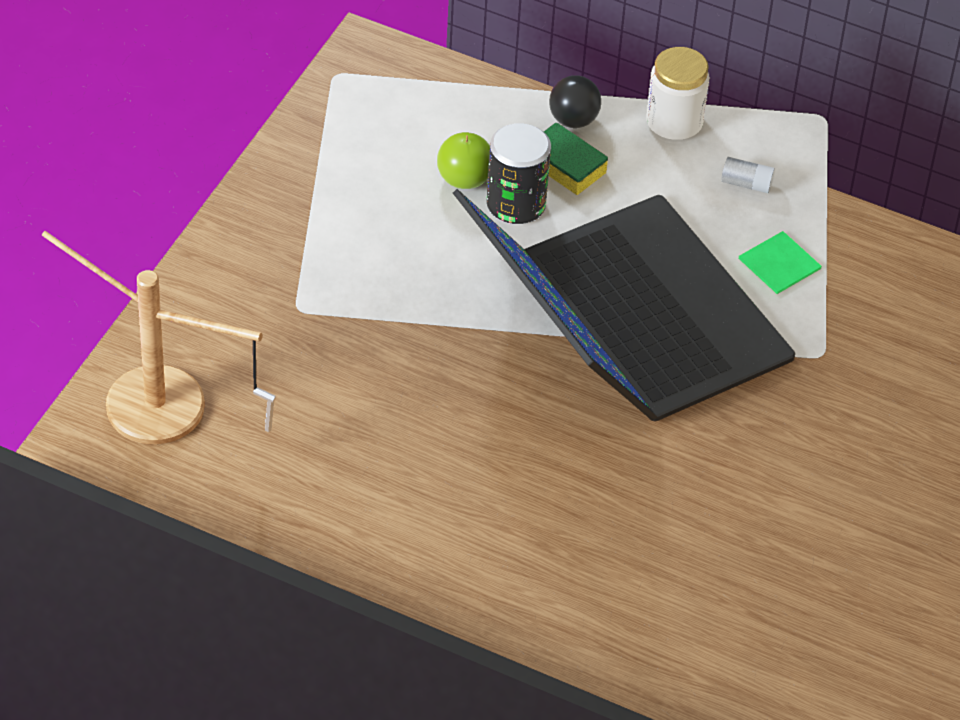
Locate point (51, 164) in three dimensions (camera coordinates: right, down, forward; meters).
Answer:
(-0.669, -0.305, 4.741)

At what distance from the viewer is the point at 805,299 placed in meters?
3.686

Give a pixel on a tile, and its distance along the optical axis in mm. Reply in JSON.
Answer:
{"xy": [779, 262], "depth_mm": 3716}

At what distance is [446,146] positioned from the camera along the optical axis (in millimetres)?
3747

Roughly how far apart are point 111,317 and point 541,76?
0.741m

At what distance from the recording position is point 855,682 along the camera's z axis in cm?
332.3

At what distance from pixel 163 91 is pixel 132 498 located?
5.030 feet

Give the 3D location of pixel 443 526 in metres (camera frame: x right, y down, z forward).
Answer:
(-0.041, 0.189, 3.438)

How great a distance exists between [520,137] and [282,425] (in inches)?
18.68

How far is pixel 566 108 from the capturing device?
3.813 m

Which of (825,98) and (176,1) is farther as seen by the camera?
(176,1)

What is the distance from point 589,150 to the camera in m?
3.794

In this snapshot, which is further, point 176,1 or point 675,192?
point 176,1

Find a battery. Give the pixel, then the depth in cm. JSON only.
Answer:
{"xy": [748, 174], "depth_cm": 377.9}

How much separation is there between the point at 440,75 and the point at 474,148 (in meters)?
0.209

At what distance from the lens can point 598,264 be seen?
369.1cm

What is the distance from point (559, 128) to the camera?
381.6 centimetres

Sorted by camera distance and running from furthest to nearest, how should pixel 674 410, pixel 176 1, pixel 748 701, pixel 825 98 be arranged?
pixel 176 1, pixel 825 98, pixel 674 410, pixel 748 701

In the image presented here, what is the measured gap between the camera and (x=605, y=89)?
437.2 cm
